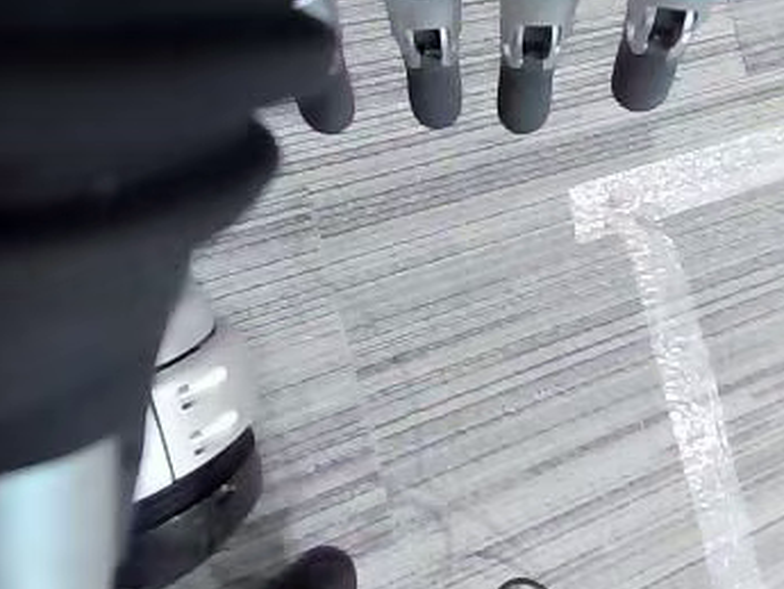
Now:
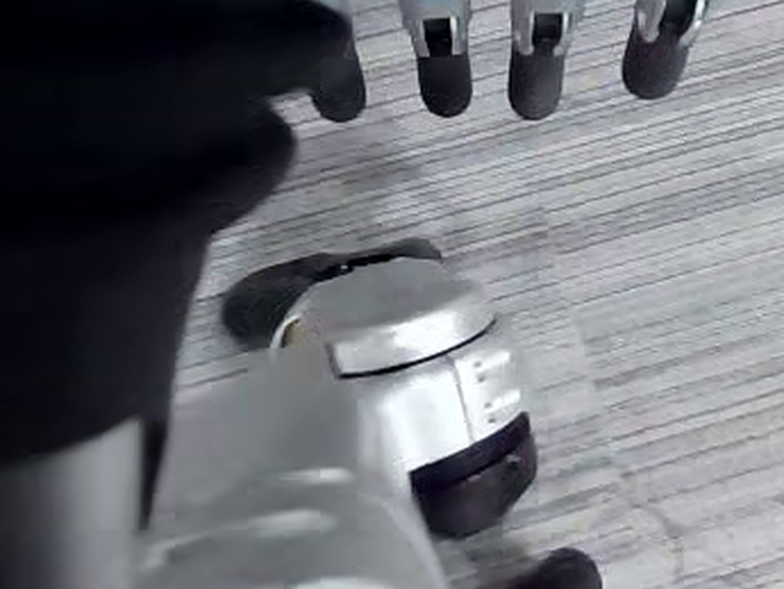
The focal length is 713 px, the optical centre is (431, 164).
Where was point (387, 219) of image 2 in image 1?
hidden
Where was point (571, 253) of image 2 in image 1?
[337, 236]
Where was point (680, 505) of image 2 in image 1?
[438, 487]
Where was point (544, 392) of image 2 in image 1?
[301, 385]
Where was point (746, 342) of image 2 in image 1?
[507, 321]
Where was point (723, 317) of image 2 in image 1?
[487, 297]
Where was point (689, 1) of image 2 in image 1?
on the gripper
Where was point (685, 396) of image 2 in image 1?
[448, 378]
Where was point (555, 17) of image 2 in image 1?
moved
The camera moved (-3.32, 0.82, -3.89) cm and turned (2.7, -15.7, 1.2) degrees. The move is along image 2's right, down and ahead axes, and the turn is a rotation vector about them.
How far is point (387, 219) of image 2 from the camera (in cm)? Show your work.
In image 1: hidden, so can't triangulate
Depth ~ 57.0 cm
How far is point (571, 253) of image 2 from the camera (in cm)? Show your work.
In image 1: (337, 236)
Lens distortion: small
Without the rotation = (337, 236) rotated by (-2.7, 15.7, -1.2) degrees = (536, 270)
Disparity in x = 536 - 571 = -35 px
Pixels from centre = 536 - 431 = 105 px
Depth = (focal length * move right - pixels from centre * move ahead) / disparity = (713 * (-3.32) - 105 * (-3.89)) / (-35) = (-2367.16 - (-408.45)) / (-35) = -1958.71 / (-35) = 56.0 cm
